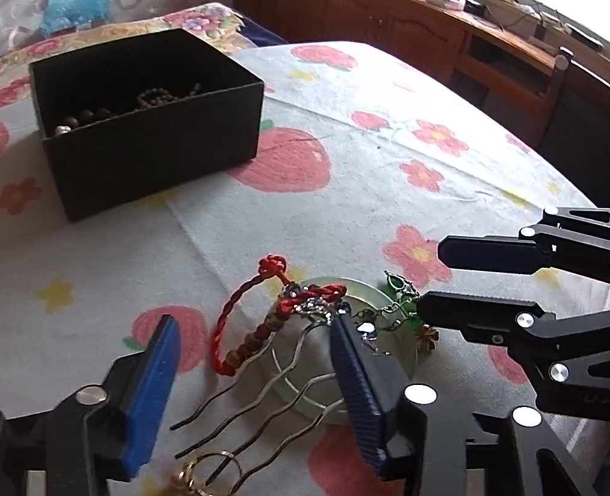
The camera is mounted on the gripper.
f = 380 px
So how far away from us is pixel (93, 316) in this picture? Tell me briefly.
Estimated at 14.9 cm.
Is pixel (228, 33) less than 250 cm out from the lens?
Yes
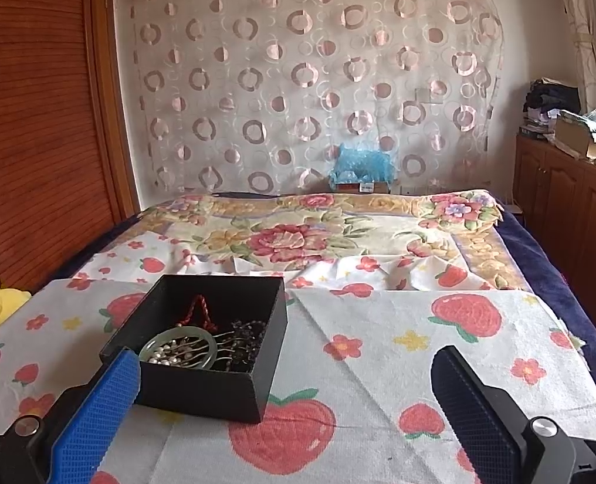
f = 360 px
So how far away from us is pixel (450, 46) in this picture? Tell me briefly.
Estimated at 171.6 cm.
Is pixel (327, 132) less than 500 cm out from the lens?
Yes
